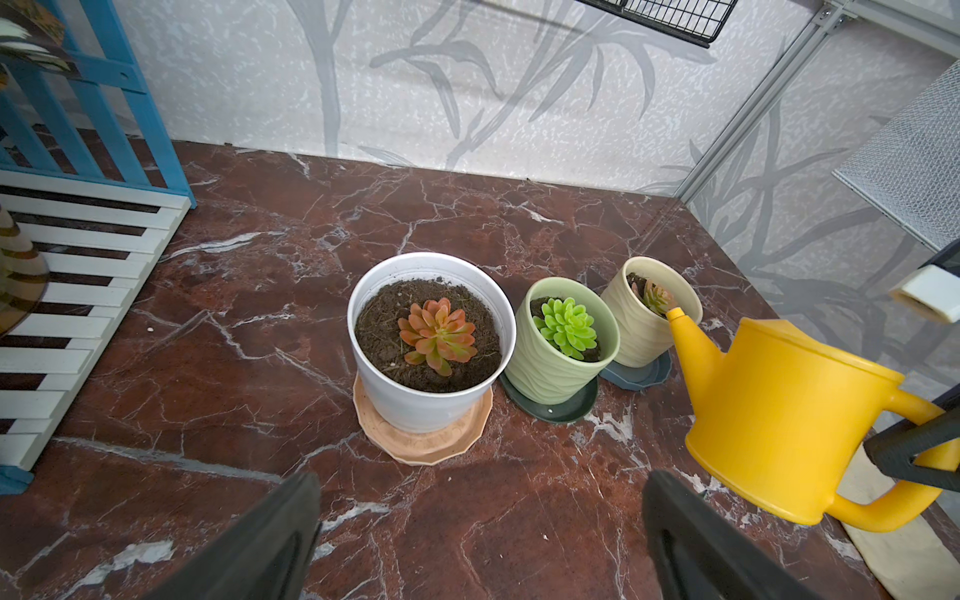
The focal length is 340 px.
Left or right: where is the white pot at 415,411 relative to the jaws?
Left, that's it.
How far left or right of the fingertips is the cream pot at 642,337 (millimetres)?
Around 190 millimetres right.
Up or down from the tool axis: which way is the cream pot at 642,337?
To aim directly at the cream pot at 642,337, the end effector must shift, in its own frame, down.
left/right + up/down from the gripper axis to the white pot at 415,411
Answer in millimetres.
The gripper should go 44 millimetres left and 86 millimetres down.
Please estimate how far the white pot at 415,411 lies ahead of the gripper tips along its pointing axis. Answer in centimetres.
Roughly 11.7 centimetres.
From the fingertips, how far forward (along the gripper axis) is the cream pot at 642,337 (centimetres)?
26.5 centimetres.
